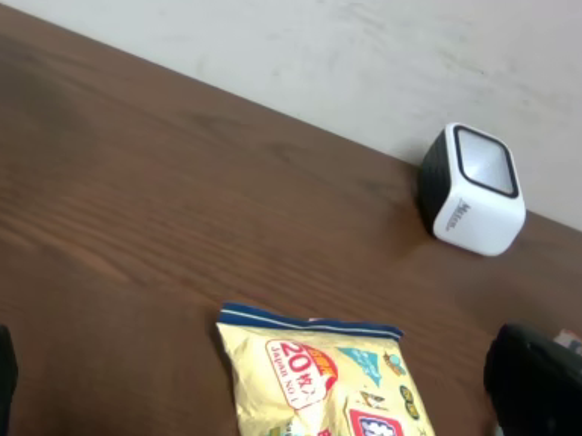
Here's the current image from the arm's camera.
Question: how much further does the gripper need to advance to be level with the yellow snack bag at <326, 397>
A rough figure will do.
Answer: About 11 cm along the axis.

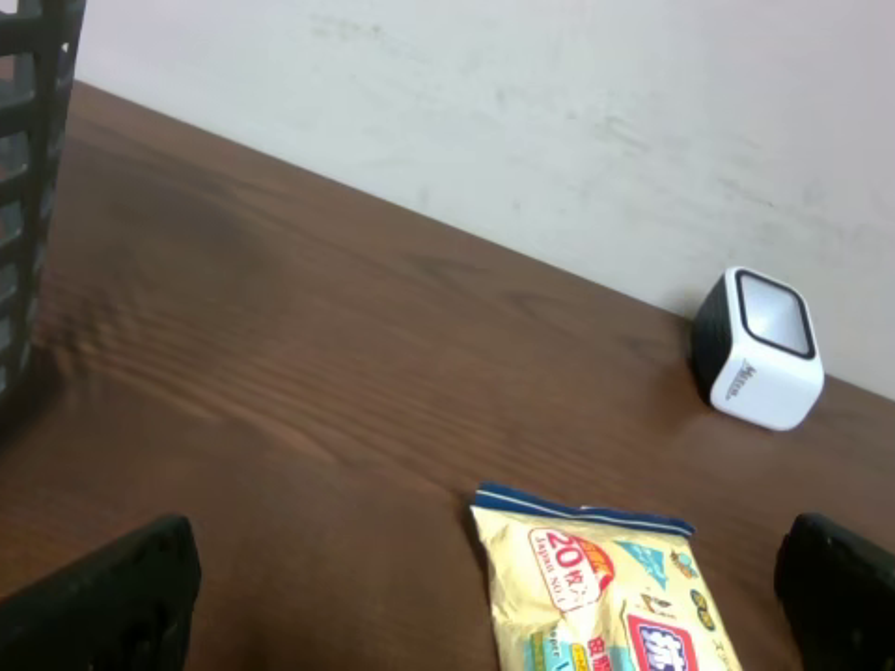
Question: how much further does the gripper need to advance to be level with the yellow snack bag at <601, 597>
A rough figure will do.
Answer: About 11 cm along the axis.

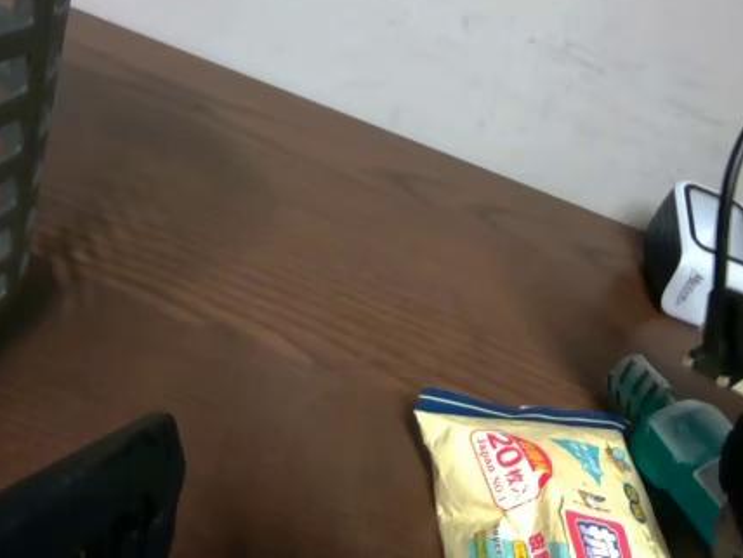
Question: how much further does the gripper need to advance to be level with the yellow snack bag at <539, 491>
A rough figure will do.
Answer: About 11 cm along the axis.

